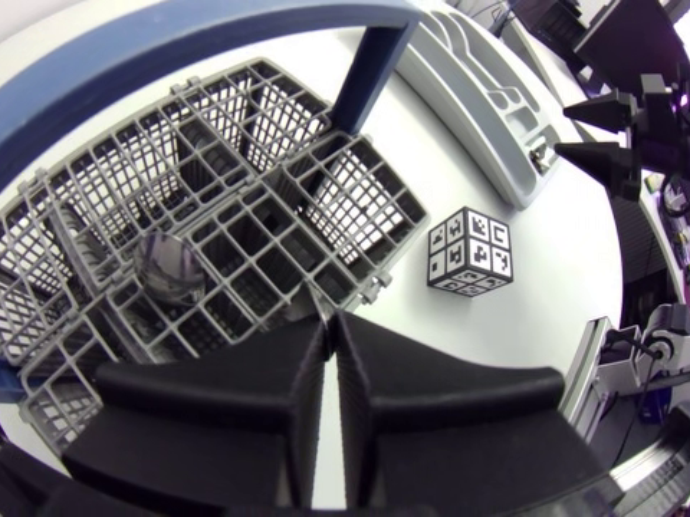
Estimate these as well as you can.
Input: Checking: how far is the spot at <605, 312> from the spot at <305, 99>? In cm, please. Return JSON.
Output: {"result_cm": 58.9}
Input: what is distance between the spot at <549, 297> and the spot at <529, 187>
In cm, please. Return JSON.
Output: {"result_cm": 15.7}
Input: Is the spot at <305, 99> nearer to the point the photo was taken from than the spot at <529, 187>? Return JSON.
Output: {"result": true}
